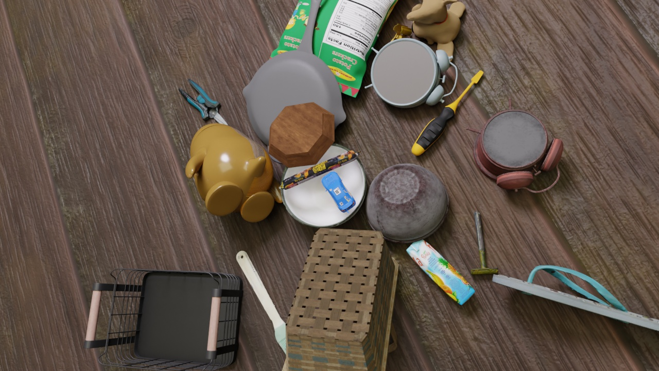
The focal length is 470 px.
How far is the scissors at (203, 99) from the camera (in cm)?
98.1
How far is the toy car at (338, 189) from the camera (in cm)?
76.9
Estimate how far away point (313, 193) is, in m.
0.81
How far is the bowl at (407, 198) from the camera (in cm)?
79.4
